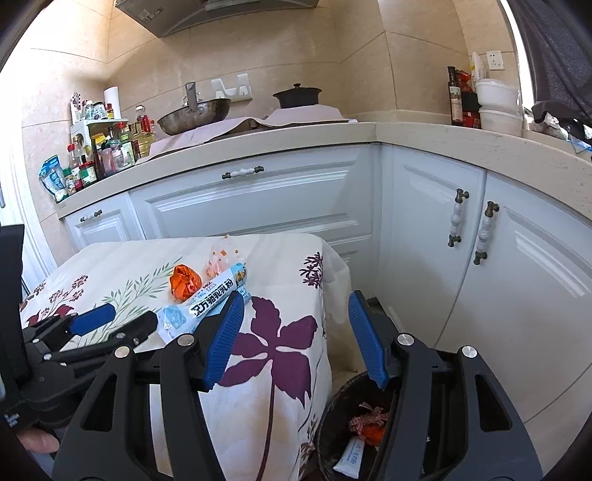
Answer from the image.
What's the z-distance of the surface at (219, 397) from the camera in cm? Approx. 14.6 cm.
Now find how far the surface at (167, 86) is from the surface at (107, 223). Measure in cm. Approx. 79.2 cm.
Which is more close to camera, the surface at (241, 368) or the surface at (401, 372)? The surface at (401, 372).
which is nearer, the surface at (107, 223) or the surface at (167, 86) The surface at (107, 223).
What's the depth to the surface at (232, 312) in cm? Approx. 10.2 cm.
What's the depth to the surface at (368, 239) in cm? Approx. 77.5 cm.
